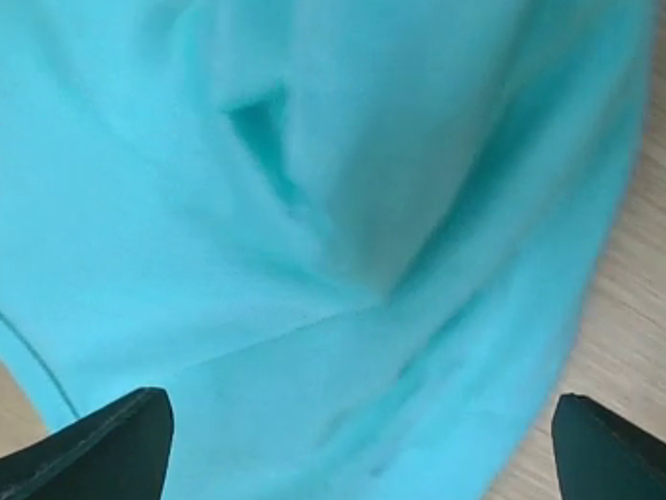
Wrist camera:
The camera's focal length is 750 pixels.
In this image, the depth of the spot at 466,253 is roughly 244 millimeters.
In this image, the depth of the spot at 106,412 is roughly 126 millimeters.
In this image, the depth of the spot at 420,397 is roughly 273 millimeters.
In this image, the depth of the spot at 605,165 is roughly 233 millimeters.
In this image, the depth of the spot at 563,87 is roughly 207 millimeters.
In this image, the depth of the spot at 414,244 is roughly 225 millimeters.
